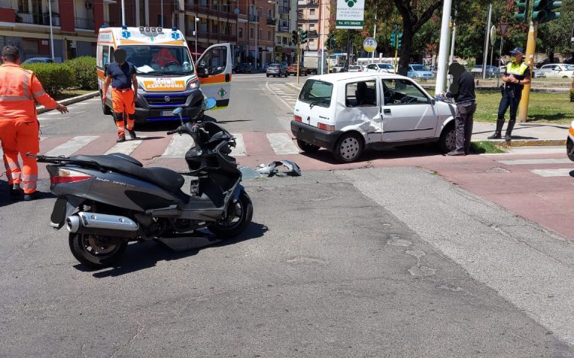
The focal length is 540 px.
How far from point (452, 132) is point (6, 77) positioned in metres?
8.11

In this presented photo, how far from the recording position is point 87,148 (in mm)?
11531

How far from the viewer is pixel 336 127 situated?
9906 mm

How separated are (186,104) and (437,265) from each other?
3.00 m

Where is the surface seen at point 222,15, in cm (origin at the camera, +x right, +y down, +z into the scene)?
(-943, -2394, 7906)

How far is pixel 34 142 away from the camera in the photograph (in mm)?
7293

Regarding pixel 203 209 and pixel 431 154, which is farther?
pixel 431 154

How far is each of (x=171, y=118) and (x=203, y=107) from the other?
8939mm

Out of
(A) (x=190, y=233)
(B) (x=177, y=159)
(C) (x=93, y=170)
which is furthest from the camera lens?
(B) (x=177, y=159)

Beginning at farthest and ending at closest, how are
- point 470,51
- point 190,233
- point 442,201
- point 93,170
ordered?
point 470,51
point 442,201
point 190,233
point 93,170

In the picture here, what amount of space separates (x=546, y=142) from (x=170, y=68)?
9.73 meters

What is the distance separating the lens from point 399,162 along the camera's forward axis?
10.4 metres

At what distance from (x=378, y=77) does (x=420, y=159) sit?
6.07 feet

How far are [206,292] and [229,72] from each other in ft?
38.7

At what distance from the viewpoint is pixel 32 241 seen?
589 cm

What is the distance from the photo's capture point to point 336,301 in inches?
174

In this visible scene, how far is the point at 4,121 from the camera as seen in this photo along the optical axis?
701 cm

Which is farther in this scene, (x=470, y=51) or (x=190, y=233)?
(x=470, y=51)

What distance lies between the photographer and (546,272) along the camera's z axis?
517 cm

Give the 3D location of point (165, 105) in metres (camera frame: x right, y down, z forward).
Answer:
(-3.16, -1.92, 14.12)

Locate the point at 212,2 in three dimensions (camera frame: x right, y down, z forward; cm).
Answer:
(-1060, -2520, 7725)

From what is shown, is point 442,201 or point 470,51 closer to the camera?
point 442,201

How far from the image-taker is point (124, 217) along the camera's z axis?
192 inches
